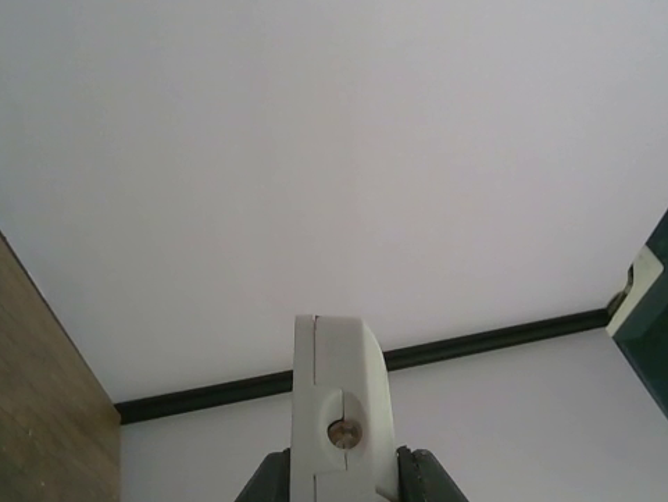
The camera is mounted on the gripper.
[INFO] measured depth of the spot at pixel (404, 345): 100.2 cm.
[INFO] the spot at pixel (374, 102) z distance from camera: 61.3 cm.
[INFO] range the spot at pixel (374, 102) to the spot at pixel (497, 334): 60.2 cm.
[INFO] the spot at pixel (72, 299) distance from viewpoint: 71.1 cm.
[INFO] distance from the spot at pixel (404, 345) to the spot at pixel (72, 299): 56.7 cm.
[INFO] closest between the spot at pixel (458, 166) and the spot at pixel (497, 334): The spot at pixel (458, 166).
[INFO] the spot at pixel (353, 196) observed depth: 70.6 cm.
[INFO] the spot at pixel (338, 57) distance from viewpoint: 56.4 cm.
